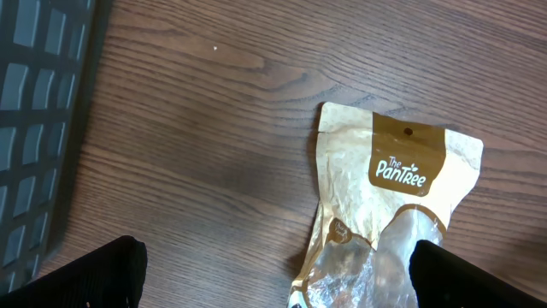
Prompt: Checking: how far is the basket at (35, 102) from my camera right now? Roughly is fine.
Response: Its depth is about 17 cm.

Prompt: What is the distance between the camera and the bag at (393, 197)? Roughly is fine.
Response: 23 cm.

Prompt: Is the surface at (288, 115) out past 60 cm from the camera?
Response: no

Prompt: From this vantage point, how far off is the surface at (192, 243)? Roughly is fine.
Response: Looks like 27 cm.

